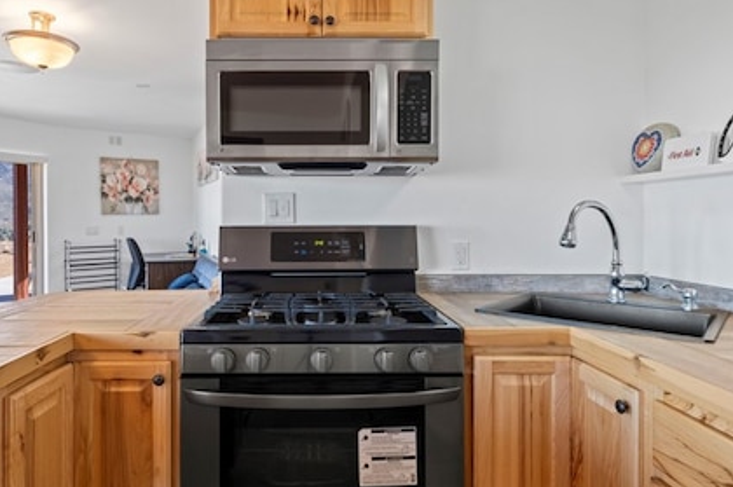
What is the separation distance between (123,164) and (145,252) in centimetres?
119

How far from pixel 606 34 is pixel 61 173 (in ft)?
19.0

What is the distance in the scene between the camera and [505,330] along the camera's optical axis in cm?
133

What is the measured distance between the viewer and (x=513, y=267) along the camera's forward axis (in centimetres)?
197

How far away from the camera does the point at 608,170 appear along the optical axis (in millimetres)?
1996

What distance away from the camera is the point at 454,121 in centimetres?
193

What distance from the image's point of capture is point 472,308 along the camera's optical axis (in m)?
1.63

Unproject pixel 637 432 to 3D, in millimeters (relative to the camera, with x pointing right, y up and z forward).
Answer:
(587, -411, 1135)

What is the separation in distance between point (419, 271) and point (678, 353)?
0.94m

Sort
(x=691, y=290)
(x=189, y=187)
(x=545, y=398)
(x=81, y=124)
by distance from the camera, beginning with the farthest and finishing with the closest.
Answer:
(x=189, y=187), (x=81, y=124), (x=691, y=290), (x=545, y=398)

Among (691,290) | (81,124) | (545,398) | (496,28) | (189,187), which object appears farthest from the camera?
(189,187)

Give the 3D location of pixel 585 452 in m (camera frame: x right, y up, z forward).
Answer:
(0.55, -0.53, 1.30)

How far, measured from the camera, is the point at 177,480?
1245mm

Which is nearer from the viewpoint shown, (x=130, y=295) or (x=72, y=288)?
(x=130, y=295)

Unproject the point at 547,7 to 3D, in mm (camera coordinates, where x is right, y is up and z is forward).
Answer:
(699, 934, 1946)

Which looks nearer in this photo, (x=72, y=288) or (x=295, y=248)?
(x=295, y=248)

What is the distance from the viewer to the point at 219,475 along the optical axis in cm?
122

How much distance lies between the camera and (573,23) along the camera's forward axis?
1.96 m

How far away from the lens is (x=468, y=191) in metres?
1.95

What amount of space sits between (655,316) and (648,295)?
0.24 metres

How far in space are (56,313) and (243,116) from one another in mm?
877

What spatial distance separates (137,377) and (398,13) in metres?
1.38

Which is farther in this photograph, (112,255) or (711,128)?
(112,255)
